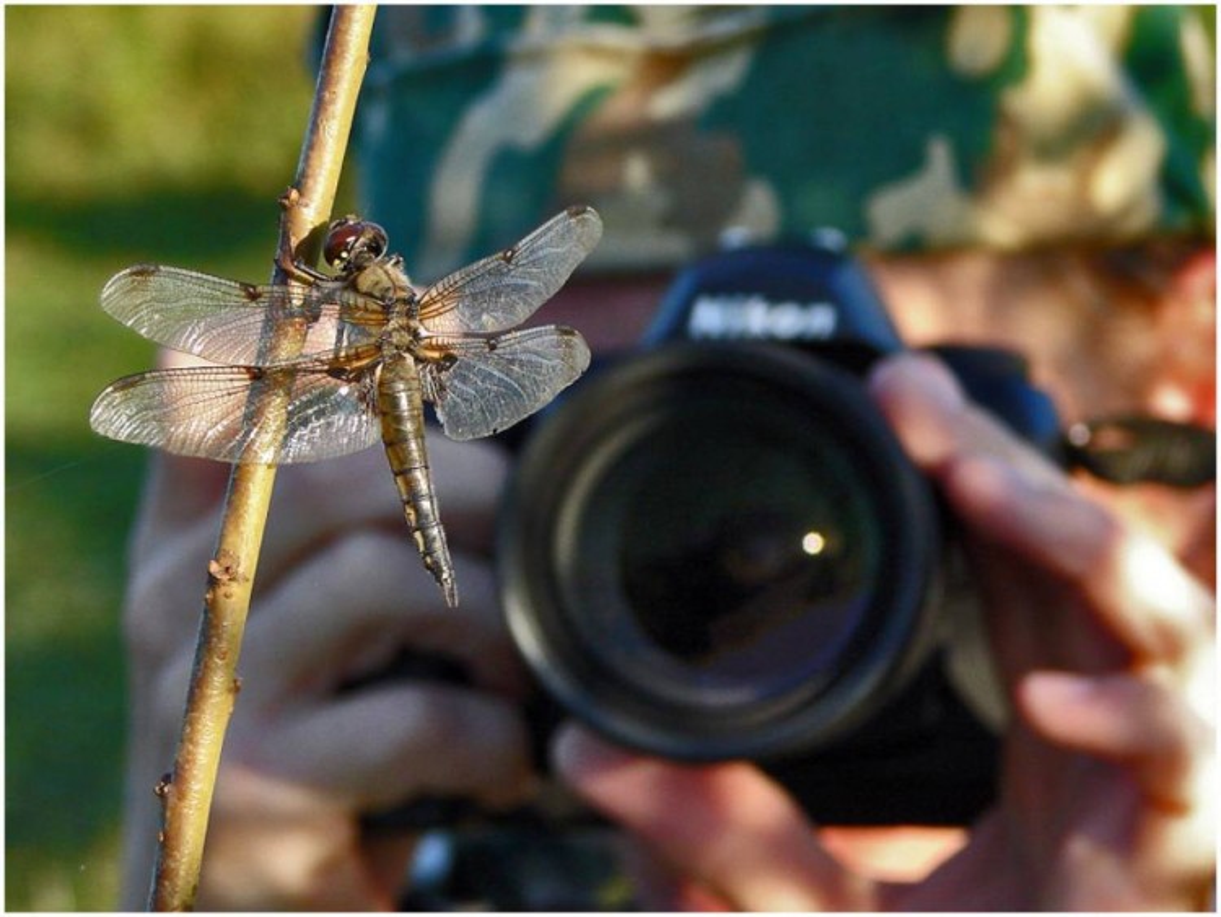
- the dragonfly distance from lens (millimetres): 294
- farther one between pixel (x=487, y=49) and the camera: pixel (x=487, y=49)
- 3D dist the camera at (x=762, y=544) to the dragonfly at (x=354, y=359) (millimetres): 216
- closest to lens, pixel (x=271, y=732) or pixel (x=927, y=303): pixel (x=271, y=732)
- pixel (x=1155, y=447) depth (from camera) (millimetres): 558
